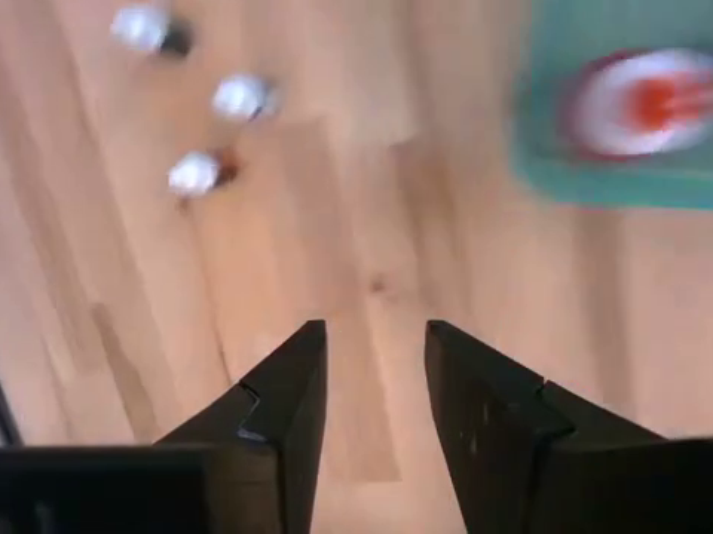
**Question:** Which has the larger distance to the camera, the point at (x=198, y=236) or the orange cap at (x=646, y=101)?
(1) the point at (x=198, y=236)
(2) the orange cap at (x=646, y=101)
**Answer:** 1

**Question:** Please compute the straight-line distance between the point at (x=606, y=134) and the orange cap at (x=646, y=101).
(1) 1.3 cm
(2) 2.3 cm
**Answer:** 1

**Question:** What's the z-distance of the point at (x=471, y=362) from the camera?
(1) 14.5 cm
(2) 8.6 cm
**Answer:** 2

**Question:** Say whether the point at (x=520, y=282) is located less than 33 cm from the camera that shot this.
(1) Yes
(2) No
**Answer:** 1

